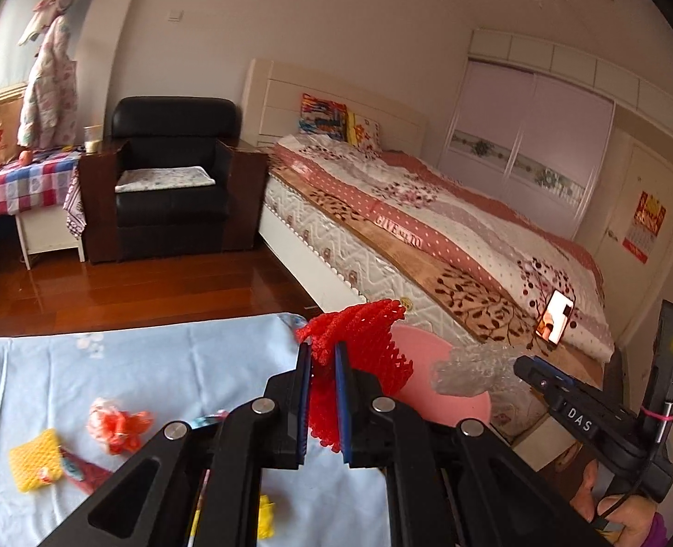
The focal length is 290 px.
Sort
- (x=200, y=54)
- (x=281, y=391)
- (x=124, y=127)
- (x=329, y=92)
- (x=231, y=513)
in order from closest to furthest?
(x=231, y=513), (x=281, y=391), (x=124, y=127), (x=200, y=54), (x=329, y=92)

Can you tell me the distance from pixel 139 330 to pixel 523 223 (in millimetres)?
1645

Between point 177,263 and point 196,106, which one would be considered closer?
point 177,263

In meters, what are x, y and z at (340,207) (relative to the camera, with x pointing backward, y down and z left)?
(-0.988, -0.232, -0.016)

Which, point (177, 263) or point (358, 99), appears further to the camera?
point (358, 99)

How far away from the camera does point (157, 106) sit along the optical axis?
122.6 centimetres

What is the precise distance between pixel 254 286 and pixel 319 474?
112.8 cm

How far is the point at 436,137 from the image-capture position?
2.780 metres

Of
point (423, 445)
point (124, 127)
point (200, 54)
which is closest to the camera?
point (423, 445)

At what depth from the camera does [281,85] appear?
1.607 m

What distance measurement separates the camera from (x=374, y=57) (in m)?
1.905

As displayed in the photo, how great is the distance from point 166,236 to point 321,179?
77.2cm

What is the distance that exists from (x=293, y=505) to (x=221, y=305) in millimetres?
1024

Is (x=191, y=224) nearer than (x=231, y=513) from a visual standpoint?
No

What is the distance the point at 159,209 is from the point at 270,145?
3.259 ft

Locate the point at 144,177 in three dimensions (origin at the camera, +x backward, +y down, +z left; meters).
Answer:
(-1.093, -0.471, 0.915)

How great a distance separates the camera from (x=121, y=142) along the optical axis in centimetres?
107.0

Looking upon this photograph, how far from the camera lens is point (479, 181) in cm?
270.2

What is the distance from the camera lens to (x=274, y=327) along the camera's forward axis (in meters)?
0.391

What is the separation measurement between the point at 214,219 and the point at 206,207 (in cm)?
8.3

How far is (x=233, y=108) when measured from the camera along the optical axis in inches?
61.04

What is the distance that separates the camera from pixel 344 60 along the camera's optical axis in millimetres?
1797

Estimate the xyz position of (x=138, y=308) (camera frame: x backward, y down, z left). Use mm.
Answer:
(-947, 138, 795)
